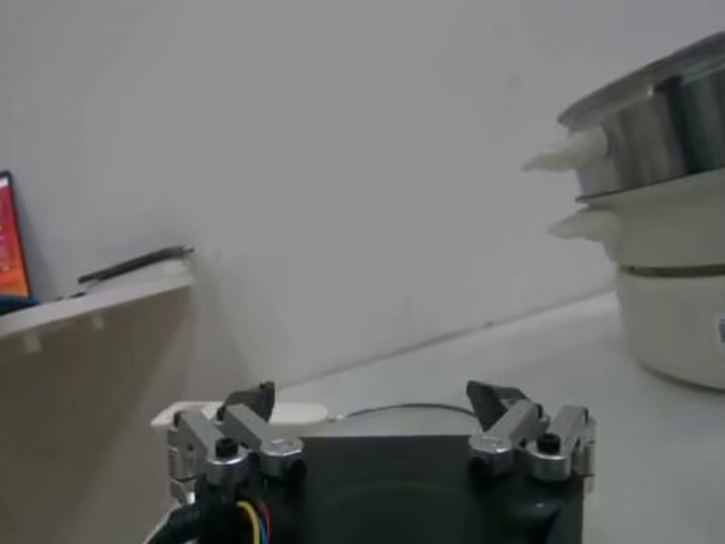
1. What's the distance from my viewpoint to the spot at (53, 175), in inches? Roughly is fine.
~30 in
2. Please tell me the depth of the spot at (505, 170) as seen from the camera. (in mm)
~698 mm
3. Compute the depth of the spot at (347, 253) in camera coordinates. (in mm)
~729 mm
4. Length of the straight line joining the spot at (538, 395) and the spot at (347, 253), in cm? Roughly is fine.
~37 cm
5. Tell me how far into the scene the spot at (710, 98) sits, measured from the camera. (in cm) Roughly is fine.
~28 cm
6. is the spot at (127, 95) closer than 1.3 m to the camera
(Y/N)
Y
